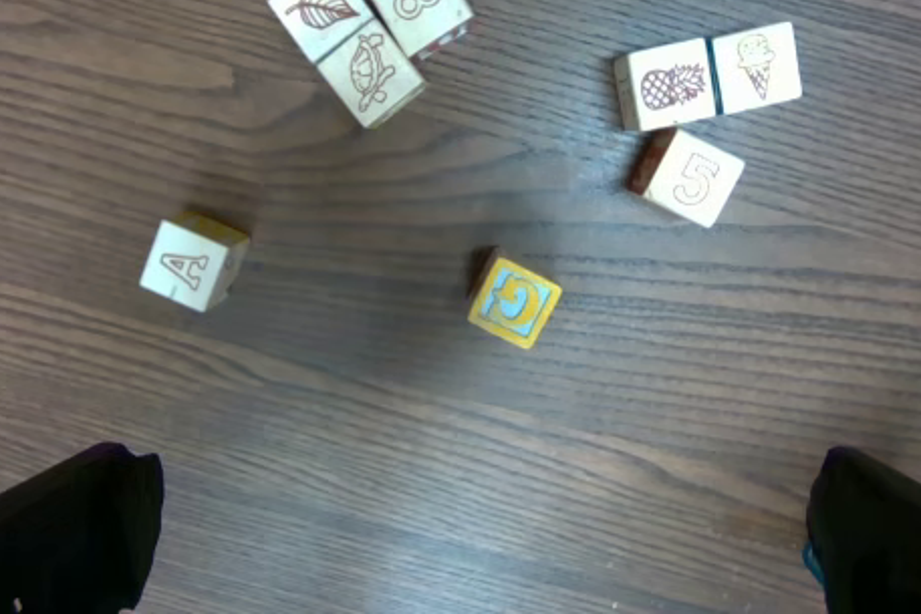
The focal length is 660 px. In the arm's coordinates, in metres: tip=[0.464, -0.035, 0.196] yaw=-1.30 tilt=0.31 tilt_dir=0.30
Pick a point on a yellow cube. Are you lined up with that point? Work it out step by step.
Yellow cube: pixel (518, 294)
Where the gripper would land: (461, 262)
Error right in the picture ≈ 0.024 m
Error up in the picture ≈ -0.009 m
Picture right, in the arm's axes = (cos(yaw), sin(yaw)) = (cos(-1.30), sin(-1.30)) = (0.267, -0.964)
Picture up, in the arm's axes = (-sin(yaw), cos(yaw)) = (0.964, 0.267)
Move = error right × picture right + error up × picture up = 0.024 × (0.267, -0.964) + (-0.009) × (0.964, 0.267) = (-0.002, -0.026) m
Target = tip + move = (0.464, -0.035) + (-0.002, -0.026) = (0.462, -0.061) m
Length of the move = √((-0.002)² + (-0.026)²) = 0.026 m
Lined up (within 0.02 m)? 0.026 ≥ 0.02, so no
